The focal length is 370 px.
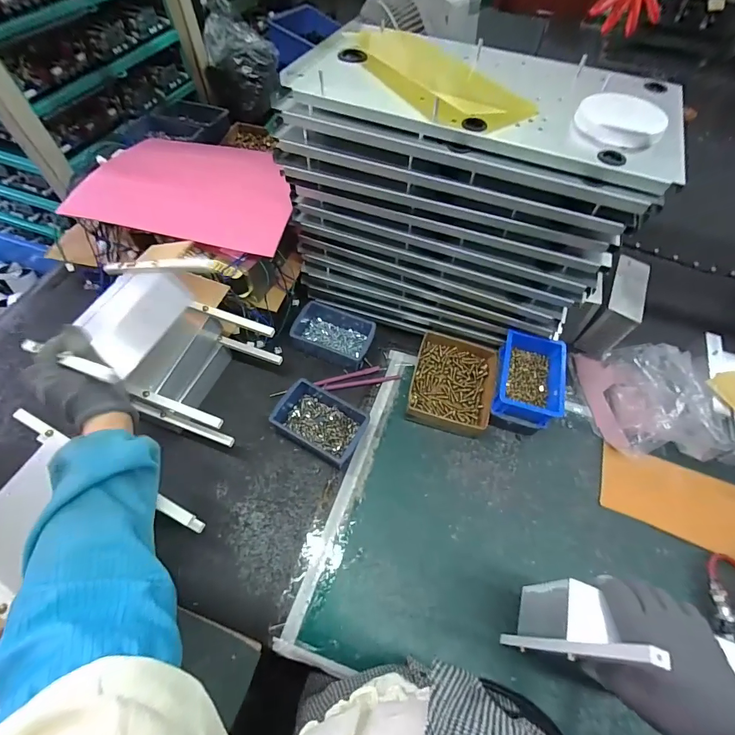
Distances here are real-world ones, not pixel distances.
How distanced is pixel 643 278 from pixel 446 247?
41.5 cm

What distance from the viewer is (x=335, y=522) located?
1.839ft

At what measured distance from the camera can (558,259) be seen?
512mm

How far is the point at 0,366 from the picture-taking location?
69.0cm

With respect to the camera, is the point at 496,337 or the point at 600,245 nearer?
the point at 600,245

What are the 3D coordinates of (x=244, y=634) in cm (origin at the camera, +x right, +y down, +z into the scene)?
(-16.3, 35.2, 48.7)

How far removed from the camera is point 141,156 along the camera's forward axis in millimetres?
737

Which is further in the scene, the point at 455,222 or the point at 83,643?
the point at 455,222

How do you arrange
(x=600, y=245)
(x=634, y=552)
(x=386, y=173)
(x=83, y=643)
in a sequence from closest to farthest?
(x=83, y=643)
(x=600, y=245)
(x=386, y=173)
(x=634, y=552)

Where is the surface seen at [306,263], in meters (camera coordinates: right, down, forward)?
(-0.117, -0.200, 0.707)

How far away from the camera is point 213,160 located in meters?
0.754

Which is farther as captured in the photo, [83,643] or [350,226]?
[350,226]

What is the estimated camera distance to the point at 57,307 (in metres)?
0.796

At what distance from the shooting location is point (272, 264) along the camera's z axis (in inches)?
27.55

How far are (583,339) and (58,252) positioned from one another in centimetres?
103.8

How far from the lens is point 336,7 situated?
5.821 feet

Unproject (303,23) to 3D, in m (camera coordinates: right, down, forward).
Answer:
(-0.232, -1.251, 1.339)

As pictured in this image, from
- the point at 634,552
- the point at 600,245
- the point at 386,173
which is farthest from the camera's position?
the point at 634,552

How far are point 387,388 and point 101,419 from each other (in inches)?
17.04

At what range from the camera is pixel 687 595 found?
529 millimetres

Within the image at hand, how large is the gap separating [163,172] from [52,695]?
0.790 m

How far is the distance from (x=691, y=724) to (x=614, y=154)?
53.7 cm

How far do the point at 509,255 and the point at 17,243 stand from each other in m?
1.588
